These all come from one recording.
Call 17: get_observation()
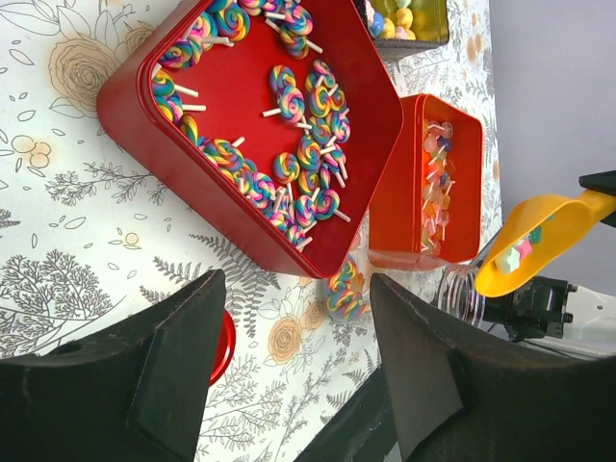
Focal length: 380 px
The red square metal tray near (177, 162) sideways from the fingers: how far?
For the red square metal tray near (177, 162): 6.6cm left.
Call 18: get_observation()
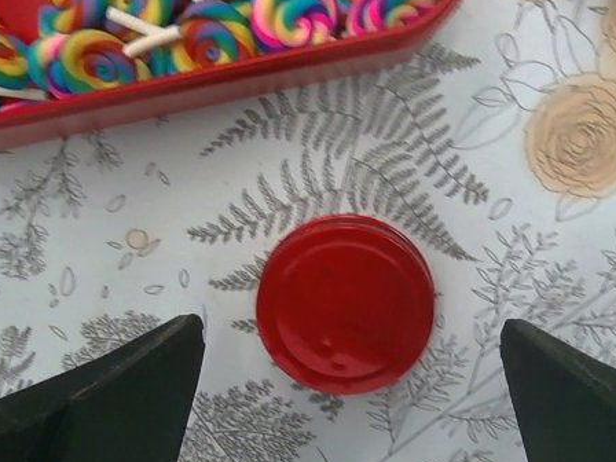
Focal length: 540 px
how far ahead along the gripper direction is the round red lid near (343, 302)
Estimated 2.6cm.
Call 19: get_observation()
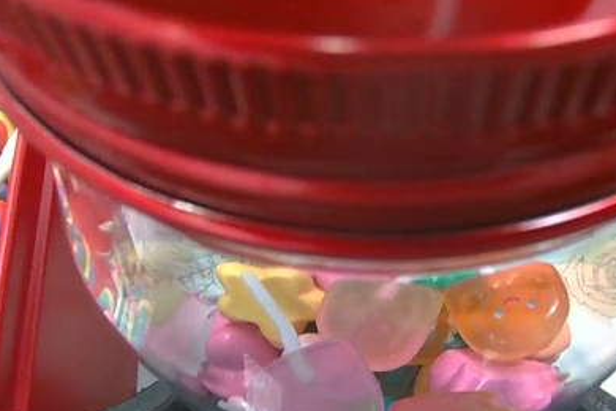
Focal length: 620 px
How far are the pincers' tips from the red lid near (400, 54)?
11.5cm from the fingertips.
